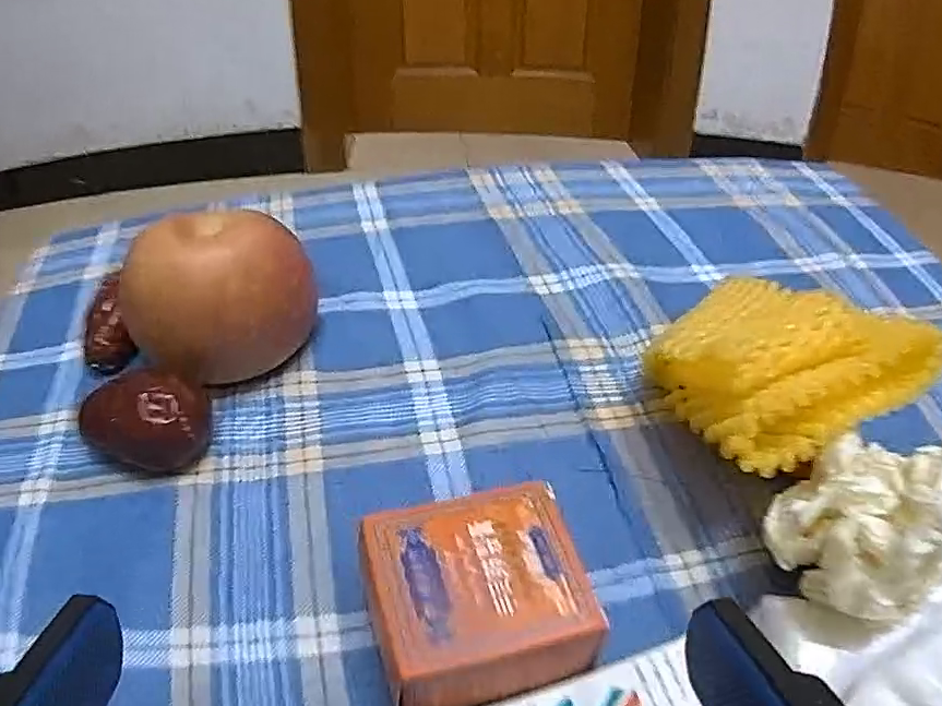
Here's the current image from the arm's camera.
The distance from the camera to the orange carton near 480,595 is 14.3 cm.
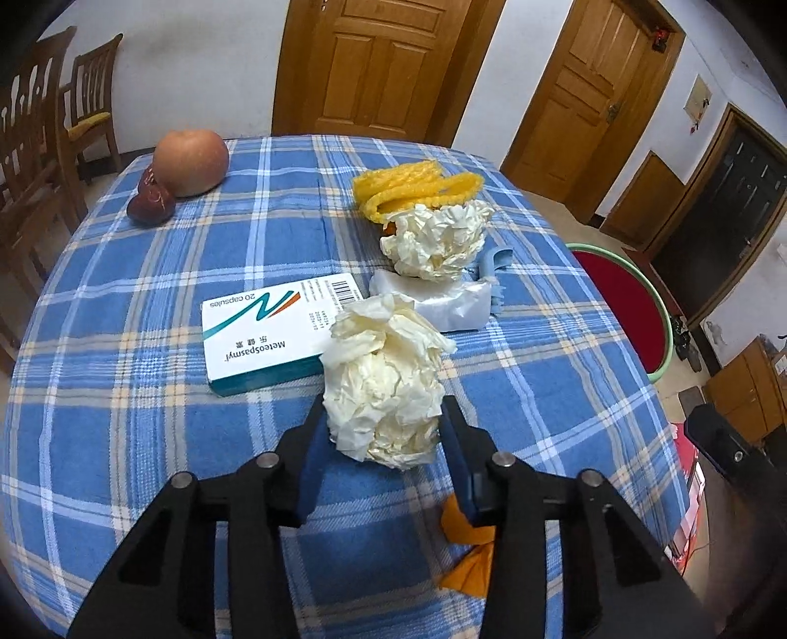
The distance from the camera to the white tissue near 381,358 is 11.3 cm.
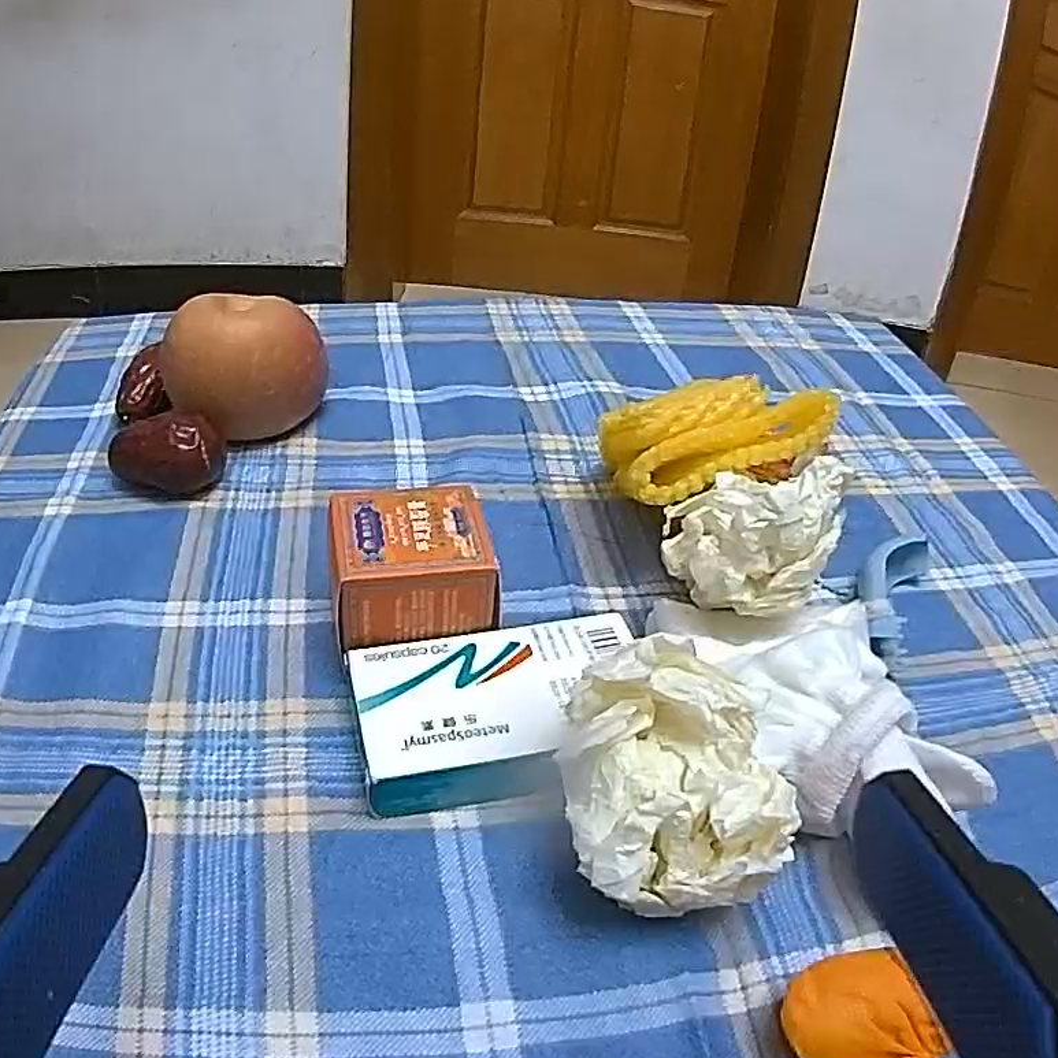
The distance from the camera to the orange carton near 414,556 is 24.8 cm.
